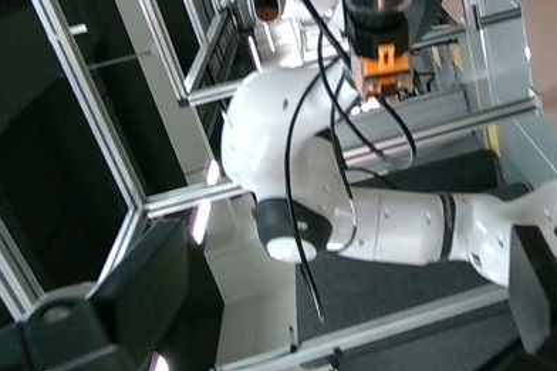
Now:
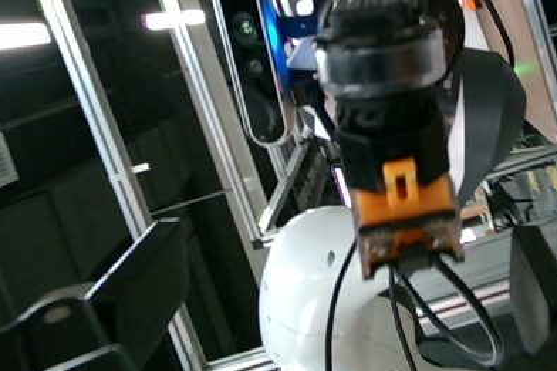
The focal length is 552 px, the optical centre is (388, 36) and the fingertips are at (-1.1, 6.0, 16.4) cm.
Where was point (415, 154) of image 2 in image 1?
[394, 41]
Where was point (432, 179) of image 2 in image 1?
[400, 54]
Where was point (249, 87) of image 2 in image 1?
out of view
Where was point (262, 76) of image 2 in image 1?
out of view
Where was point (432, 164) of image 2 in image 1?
[400, 46]
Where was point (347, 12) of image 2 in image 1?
out of view
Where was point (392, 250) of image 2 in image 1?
[378, 89]
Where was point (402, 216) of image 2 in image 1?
[385, 72]
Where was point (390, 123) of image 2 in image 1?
[383, 26]
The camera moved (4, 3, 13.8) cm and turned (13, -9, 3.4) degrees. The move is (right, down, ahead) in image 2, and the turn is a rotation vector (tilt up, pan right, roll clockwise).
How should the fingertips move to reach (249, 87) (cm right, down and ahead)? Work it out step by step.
Same point in image 1: out of view, so can't triangulate
Estimated depth: about 29.7 cm
Right of the camera = (x - centre x) * depth / focal length = (249 - 388) * 29.7 / 552 = -7.5 cm
Down from the camera = (y - centre y) * depth / focal length = (87 - 36) * 29.7 / 552 = 2.7 cm
Offset = (right, down, depth) - fingertips = (-7.5, 2.7, 29.7) - (-1.1, 6.0, 16.4) = (-6.4, -3.3, 13.3) cm
Would closing now pinch that exact spot? no
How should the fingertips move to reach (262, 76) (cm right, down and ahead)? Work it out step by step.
Same point in image 1: out of view, so can't triangulate
Estimated depth: about 29.6 cm
Right of the camera = (x - centre x) * depth / focal length = (262 - 388) * 29.6 / 552 = -6.8 cm
Down from the camera = (y - centre y) * depth / focal length = (76 - 36) * 29.6 / 552 = 2.1 cm
Offset = (right, down, depth) - fingertips = (-6.8, 2.1, 29.6) - (-1.1, 6.0, 16.4) = (-5.7, -3.9, 13.2) cm
Would closing now pinch that exact spot? no
